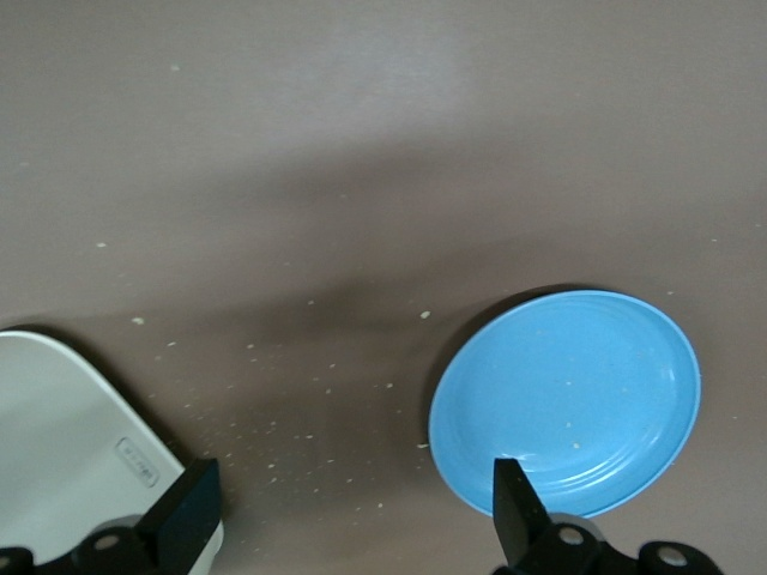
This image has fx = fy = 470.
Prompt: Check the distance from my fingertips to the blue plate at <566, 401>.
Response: 23.9 cm.

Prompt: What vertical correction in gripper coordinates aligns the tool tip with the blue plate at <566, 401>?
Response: Down by 3.8 cm.

